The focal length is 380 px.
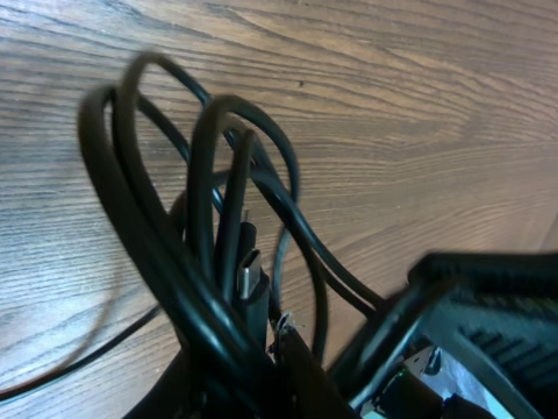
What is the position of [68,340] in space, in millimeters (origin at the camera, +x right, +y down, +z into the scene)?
(-127, 79, 218)

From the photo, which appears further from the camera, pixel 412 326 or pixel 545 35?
pixel 545 35

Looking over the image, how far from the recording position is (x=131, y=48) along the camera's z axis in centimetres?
17.7

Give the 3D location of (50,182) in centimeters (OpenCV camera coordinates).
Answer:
(-11.2, -1.3, 17.7)

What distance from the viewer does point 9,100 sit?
0.505 ft

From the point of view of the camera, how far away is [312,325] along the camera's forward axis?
1.260 ft

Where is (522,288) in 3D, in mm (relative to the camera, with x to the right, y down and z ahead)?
(75, 24, 122)

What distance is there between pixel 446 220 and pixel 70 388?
442 mm

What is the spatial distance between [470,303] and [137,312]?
200 mm

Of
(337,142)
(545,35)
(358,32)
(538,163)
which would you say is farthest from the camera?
(538,163)

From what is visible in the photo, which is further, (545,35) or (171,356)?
(545,35)

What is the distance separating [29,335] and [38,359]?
0.063 ft

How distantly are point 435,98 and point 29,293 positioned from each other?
357mm

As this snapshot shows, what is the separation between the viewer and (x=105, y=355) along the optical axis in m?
0.239

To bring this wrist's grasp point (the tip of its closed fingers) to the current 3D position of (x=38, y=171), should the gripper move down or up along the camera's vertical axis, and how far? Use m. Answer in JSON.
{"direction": "up", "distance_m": 0.052}

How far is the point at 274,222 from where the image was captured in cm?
29.0

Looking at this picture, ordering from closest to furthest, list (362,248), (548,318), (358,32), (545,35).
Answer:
1. (548,318)
2. (358,32)
3. (362,248)
4. (545,35)

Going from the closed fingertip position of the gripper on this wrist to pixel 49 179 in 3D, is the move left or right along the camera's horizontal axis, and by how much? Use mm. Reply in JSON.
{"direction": "left", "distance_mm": 105}

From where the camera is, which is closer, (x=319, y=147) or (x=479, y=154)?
(x=319, y=147)

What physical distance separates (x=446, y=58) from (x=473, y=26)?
0.041 metres

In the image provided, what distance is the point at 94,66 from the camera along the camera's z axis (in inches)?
6.69

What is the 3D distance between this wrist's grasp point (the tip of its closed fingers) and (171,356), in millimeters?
211

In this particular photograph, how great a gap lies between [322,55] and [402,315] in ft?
0.638

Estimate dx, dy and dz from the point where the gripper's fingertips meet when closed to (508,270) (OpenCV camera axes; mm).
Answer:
(78, -15, 26)

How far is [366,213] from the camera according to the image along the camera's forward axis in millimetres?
366

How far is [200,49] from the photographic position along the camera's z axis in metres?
0.199

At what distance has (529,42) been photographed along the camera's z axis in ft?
1.423
